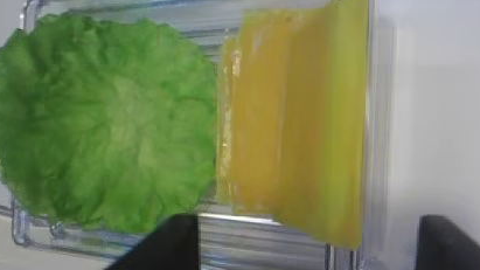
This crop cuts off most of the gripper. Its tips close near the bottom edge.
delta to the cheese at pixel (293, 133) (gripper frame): Left 0.6 cm / down 2.5 cm / forward 13.8 cm.
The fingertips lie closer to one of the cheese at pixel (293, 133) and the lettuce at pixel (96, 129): the cheese.
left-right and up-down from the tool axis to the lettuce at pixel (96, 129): Left 11.9 cm / down 4.6 cm.
